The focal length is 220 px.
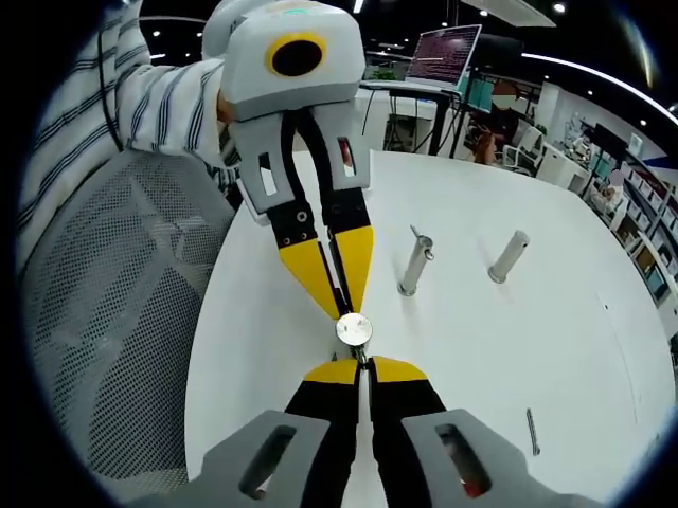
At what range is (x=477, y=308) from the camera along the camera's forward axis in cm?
19.8

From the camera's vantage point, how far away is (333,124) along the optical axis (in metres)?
0.112

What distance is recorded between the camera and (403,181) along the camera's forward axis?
1.214 ft

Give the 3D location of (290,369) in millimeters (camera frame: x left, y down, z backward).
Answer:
(48, 85, -152)

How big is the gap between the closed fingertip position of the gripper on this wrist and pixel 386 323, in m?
0.065

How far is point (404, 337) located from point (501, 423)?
0.404 ft

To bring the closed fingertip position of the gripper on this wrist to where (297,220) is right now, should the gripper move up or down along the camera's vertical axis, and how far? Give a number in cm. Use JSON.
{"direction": "up", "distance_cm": 8.1}

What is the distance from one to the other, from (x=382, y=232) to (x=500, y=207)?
0.260 m

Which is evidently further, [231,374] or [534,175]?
[534,175]

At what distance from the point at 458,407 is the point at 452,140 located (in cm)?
202.8

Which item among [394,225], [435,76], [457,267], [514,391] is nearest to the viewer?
[514,391]

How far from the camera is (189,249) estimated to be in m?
0.210

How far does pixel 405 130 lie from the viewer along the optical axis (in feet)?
6.341

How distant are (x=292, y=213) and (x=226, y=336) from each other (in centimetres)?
13.2

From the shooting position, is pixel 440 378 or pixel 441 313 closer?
pixel 440 378

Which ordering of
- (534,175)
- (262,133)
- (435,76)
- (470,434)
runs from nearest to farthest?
(470,434) < (262,133) < (435,76) < (534,175)

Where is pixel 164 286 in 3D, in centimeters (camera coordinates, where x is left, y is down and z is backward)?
(19.4, 2.8, -16.8)

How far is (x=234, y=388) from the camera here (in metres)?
0.134

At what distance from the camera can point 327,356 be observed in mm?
162

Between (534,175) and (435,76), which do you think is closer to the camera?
(435,76)

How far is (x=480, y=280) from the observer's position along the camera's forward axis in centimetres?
22.3

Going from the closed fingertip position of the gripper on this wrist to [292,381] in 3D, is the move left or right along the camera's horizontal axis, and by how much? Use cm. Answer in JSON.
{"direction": "left", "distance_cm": 5.0}

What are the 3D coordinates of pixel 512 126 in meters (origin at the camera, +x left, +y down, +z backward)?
(-1.458, -1.221, -1.412)

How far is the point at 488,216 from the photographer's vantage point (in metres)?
0.320

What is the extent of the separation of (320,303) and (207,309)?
0.142 meters

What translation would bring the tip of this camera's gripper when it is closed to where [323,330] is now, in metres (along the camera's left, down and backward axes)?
(0.029, -0.002, -0.052)

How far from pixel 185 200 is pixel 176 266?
83 millimetres
